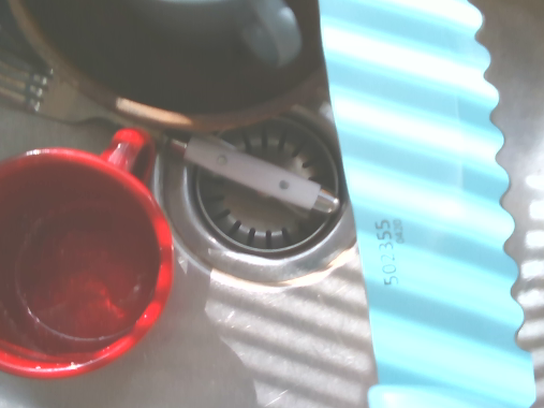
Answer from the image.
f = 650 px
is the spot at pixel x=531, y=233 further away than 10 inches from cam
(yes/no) Yes.
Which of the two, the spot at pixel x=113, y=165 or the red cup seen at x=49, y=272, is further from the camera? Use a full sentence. Of the pair the spot at pixel x=113, y=165 and the red cup seen at x=49, y=272, the one farther out is the red cup seen at x=49, y=272.
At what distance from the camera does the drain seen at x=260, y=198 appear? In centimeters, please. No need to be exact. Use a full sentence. The estimated depth of the drain seen at x=260, y=198 from the camera is 37 centimeters.
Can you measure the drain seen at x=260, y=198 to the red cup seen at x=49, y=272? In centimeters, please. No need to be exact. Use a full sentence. distance from the drain seen at x=260, y=198 to the red cup seen at x=49, y=272 is roughly 12 centimeters
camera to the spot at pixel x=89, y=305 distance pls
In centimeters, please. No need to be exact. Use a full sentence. The distance from the camera to the spot at pixel x=89, y=305 is 33 centimeters.
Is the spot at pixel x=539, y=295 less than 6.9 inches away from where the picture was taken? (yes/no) No.
